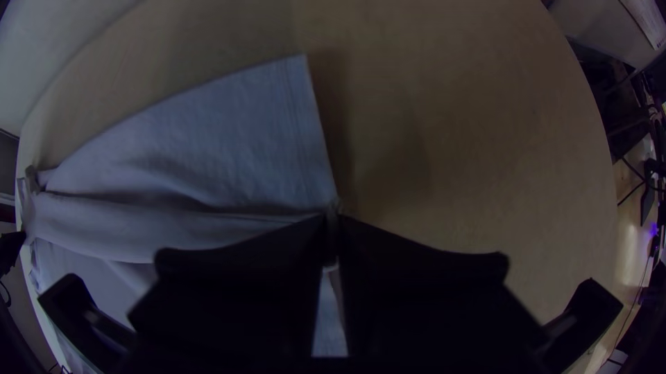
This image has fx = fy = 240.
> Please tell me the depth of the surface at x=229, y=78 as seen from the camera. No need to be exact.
~12 cm
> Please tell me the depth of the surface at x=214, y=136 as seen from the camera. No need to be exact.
~12 cm
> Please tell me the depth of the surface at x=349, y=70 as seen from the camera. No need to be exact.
~14 cm
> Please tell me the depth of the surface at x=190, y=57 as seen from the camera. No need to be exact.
~15 cm
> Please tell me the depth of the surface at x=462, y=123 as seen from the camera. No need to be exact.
~13 cm
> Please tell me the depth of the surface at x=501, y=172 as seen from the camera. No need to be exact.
~12 cm
